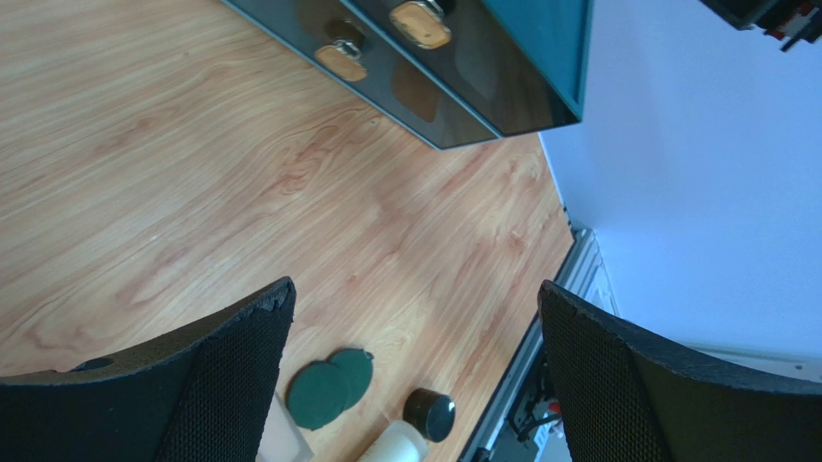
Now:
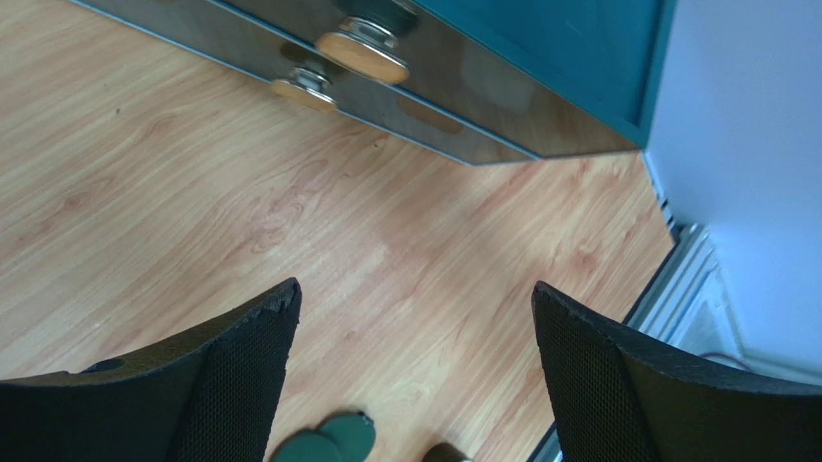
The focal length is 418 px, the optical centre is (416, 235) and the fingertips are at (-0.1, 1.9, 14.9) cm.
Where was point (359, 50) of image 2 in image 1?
[422, 17]
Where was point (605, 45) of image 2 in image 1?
[557, 45]
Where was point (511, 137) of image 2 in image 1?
[485, 114]
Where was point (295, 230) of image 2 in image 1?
[313, 180]
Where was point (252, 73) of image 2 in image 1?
[290, 44]
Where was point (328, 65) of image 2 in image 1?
[362, 41]
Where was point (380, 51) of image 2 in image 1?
[436, 19]
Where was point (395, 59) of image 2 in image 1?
[444, 27]
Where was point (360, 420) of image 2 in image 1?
[362, 354]
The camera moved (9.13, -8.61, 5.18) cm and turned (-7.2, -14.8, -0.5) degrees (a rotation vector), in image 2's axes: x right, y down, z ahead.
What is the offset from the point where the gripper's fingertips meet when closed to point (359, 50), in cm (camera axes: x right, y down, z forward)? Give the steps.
In image 1: (422, 17)
Lens distortion: small
Without the rotation = (422, 17) rotated by (7.2, 14.8, 0.5) degrees = (541, -65)
Disparity in x = 541 - 359 = 182 px
Pixels from centre = 541 - 416 = 125 px
Depth = (focal length * move right - pixels from centre * move ahead) / disparity = (418 * 9.13 - 125 * 5.18) / 182 = (3816.34 - 647.5) / 182 = 3168.84 / 182 = 17.4 cm
Right of the camera = (x - centre x) * depth / focal length = (359 - 416) * 17.4 / 418 = -2.4 cm
Down from the camera = (y - centre y) * depth / focal length = (50 - 235) * 17.4 / 418 = -7.7 cm
From the fingertips = (right, down, depth) - fingertips = (-2.4, -7.7, 17.4) - (-0.1, 1.9, 14.9) = (-2.3, -9.6, 2.5) cm
Is that point where the fingertips would close? no
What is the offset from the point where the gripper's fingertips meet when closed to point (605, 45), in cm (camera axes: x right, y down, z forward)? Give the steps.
In image 1: (557, 45)
Lens distortion: small
Without the rotation = (557, 45) rotated by (7.2, 14.8, 0.5) degrees = (712, -55)
Disparity in x = 712 - 605 = 107 px
Pixels from centre = 712 - 416 = 296 px
Depth = (focal length * move right - pixels from centre * move ahead) / disparity = (418 * 9.13 - 296 * 5.18) / 107 = (3816.34 - 1533.28) / 107 = 2283.06 / 107 = 21.3 cm
Right of the camera = (x - centre x) * depth / focal length = (605 - 416) * 21.3 / 418 = 9.6 cm
Down from the camera = (y - centre y) * depth / focal length = (45 - 235) * 21.3 / 418 = -9.7 cm
From the fingertips = (right, down, depth) - fingertips = (9.6, -9.7, 21.3) - (-0.1, 1.9, 14.9) = (9.7, -11.6, 6.4) cm
Is that point where the fingertips would close? no
